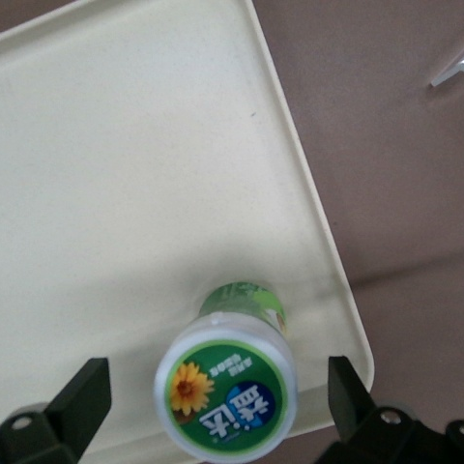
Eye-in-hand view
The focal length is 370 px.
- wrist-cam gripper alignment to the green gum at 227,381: 0.3 cm right, then 0.1 cm down
